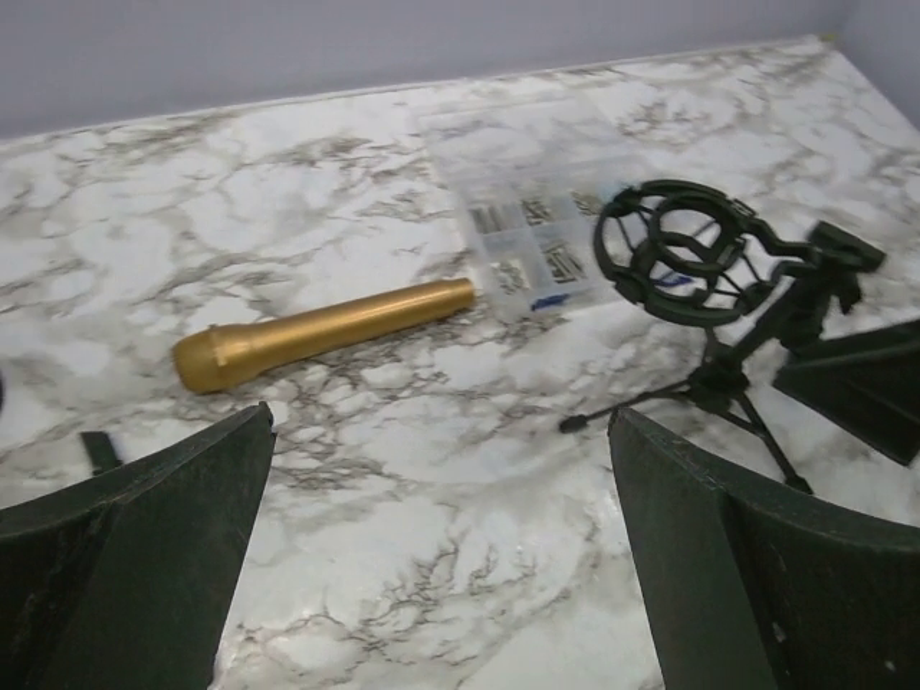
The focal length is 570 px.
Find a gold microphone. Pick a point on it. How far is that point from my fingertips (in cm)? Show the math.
Where the fingertips would meet: pixel (439, 423), depth ~ 14.9 cm
Gold microphone: pixel (219, 358), depth ~ 39.2 cm
Ahead = object depth - fingertip depth = 39.2 - 14.9 = 24.3 cm
Right of the fingertips ~ -16.5 cm
Down from the fingertips ~ -1.4 cm
Straight-line distance = sqrt(ahead**2 + right**2 + down**2) = sqrt(24.3**2 + (-16.5)**2 + (-1.4)**2) = 29.4 cm
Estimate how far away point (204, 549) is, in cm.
11.2
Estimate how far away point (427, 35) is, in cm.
59.2
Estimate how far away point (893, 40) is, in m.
0.730
